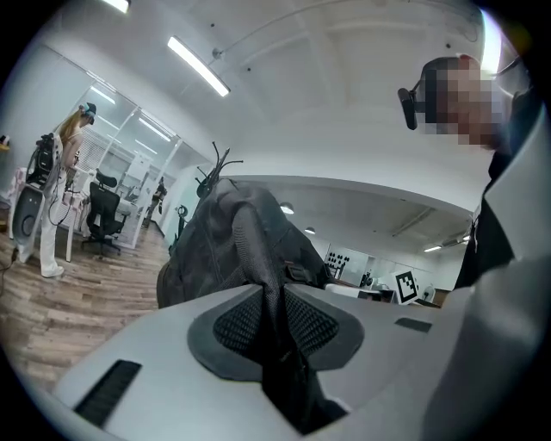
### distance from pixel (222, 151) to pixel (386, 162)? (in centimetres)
329.9 centimetres

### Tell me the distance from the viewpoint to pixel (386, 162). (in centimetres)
128.5 centimetres

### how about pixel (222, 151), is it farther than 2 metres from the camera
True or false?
True

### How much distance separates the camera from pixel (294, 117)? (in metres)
2.277 metres

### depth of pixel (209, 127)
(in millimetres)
2458 millimetres

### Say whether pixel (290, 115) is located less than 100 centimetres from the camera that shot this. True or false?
False

